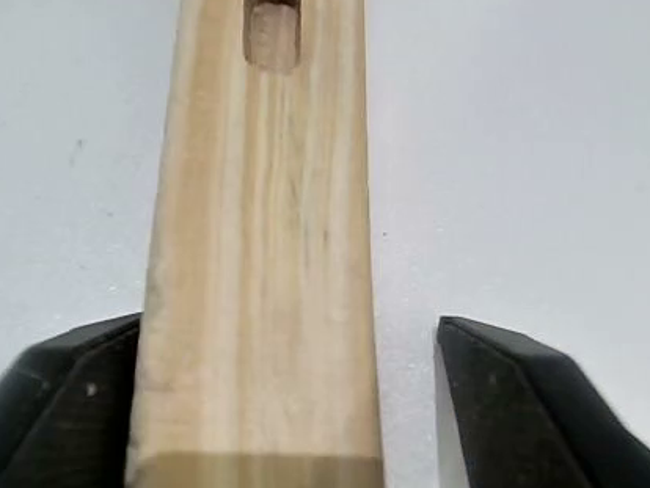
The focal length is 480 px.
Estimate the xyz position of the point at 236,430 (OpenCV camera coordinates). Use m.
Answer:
(-0.014, 0.029, 0.071)

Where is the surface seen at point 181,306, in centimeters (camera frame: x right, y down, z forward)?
(-2.4, 1.1, 7.8)

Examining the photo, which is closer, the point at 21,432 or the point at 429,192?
the point at 21,432

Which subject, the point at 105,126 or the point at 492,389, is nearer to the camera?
the point at 492,389

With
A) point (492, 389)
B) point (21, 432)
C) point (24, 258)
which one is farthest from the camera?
point (24, 258)

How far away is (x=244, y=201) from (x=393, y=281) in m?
0.040

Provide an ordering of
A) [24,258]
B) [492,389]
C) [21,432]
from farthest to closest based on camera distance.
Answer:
1. [24,258]
2. [492,389]
3. [21,432]

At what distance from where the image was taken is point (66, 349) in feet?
0.233

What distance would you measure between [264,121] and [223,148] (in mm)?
10

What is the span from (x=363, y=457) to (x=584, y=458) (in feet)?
0.098

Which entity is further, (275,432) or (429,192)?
(429,192)

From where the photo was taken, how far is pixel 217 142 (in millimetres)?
91

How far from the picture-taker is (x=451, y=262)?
111 mm

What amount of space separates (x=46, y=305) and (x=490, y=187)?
0.345 feet

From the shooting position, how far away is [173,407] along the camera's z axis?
0.232 ft

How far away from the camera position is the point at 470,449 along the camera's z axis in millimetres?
86

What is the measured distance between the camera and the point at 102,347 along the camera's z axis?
7.5 cm

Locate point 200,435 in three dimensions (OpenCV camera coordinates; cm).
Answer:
(-1.9, 2.9, 6.9)

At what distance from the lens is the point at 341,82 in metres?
0.101

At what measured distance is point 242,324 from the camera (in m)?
0.078

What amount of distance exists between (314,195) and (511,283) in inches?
2.05

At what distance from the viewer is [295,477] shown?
69mm

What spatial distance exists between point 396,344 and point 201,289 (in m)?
0.044
